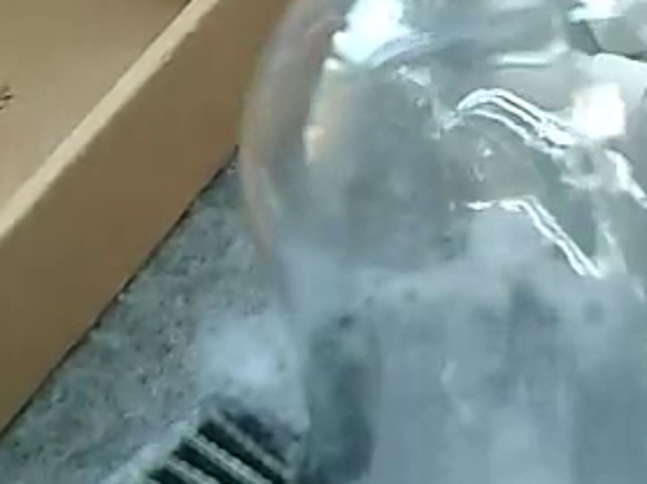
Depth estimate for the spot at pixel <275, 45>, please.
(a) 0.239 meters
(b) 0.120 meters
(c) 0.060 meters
(a)
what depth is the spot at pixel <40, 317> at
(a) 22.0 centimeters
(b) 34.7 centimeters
(a)
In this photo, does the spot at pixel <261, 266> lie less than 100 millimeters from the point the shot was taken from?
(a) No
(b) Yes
(a)
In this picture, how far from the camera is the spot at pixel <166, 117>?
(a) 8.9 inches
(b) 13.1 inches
(a)
